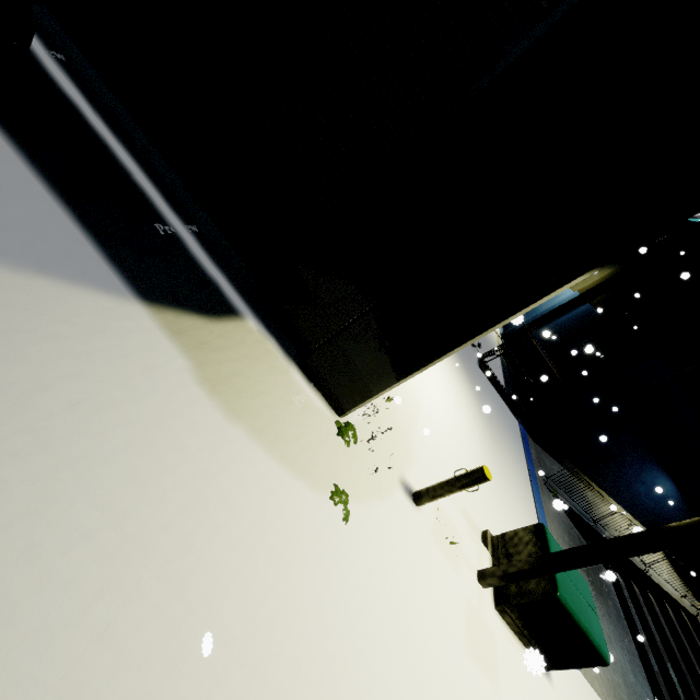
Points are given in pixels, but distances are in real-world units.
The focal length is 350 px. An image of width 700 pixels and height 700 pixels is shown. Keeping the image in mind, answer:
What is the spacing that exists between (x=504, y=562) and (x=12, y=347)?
687cm

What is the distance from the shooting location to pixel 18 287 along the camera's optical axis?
2.61 meters

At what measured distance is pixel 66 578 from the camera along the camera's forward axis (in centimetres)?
200

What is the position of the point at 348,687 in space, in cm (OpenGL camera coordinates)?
(-1, -281, -291)

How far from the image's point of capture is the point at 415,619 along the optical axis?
388 centimetres

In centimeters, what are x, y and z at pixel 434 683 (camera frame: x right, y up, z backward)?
(88, -344, -362)

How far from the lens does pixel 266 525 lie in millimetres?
3113

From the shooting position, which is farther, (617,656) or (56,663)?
(617,656)

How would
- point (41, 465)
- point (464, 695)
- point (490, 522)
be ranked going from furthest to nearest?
point (490, 522)
point (464, 695)
point (41, 465)

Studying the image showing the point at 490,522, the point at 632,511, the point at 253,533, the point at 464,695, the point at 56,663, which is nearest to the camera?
the point at 56,663

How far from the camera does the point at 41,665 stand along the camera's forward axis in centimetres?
177

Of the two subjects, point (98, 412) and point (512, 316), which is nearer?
point (98, 412)

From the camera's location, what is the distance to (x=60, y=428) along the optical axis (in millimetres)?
2344

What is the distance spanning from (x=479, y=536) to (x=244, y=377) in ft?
17.5

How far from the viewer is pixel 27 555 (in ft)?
6.36

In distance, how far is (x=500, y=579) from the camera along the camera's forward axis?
512 centimetres

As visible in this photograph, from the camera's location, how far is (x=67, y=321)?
8.97 ft

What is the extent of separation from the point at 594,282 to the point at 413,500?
71.7 ft

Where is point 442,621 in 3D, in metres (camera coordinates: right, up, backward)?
(1.11, -3.27, -4.21)

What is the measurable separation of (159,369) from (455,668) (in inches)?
180

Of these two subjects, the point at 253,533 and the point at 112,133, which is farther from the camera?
the point at 112,133

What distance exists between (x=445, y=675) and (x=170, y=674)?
10.2 ft

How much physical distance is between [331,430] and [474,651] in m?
3.26
